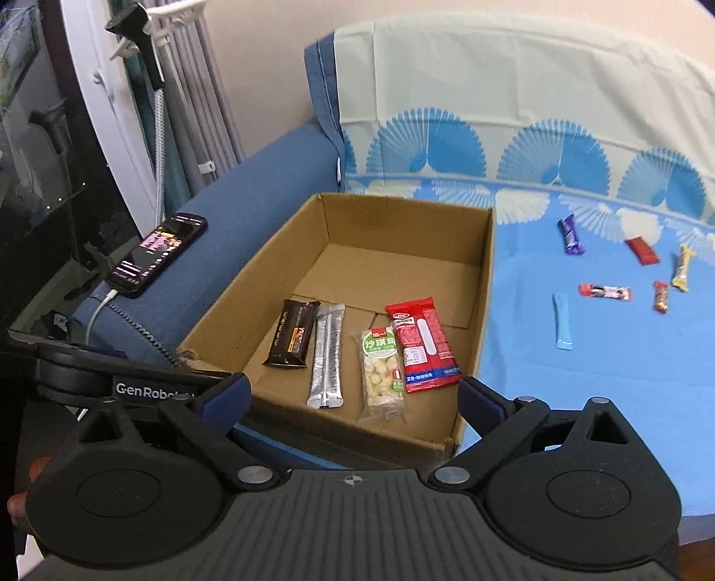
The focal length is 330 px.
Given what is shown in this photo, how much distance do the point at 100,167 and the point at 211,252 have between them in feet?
2.904

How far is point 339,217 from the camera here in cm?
52.3

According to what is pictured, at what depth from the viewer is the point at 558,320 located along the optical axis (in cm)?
41.1

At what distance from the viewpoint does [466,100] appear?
0.574 metres

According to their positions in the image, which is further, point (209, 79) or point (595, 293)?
point (209, 79)

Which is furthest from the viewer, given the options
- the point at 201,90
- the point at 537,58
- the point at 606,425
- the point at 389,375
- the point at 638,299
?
the point at 201,90

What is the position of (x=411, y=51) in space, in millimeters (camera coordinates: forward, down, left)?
(553, -517, -117)

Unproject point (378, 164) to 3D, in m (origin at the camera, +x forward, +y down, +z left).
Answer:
(0.711, -0.304, -0.051)

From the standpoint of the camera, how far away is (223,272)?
16.32 inches

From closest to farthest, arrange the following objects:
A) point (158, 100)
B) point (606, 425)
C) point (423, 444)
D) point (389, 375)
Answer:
point (606, 425)
point (423, 444)
point (389, 375)
point (158, 100)

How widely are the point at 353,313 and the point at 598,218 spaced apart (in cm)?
55.5

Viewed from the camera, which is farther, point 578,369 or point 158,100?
point 158,100

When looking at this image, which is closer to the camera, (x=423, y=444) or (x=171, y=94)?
(x=423, y=444)

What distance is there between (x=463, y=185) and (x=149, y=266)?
2.049ft

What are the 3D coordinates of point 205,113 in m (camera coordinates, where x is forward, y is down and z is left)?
(0.841, -0.570, 0.460)

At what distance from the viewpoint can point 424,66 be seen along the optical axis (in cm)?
56.2

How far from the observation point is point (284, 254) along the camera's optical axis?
1.494 ft

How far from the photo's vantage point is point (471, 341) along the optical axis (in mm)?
382

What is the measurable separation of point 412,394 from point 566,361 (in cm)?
21.4

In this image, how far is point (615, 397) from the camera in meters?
0.309

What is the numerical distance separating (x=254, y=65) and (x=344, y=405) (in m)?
0.996

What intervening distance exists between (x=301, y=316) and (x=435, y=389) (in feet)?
0.630

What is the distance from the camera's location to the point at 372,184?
2.441ft
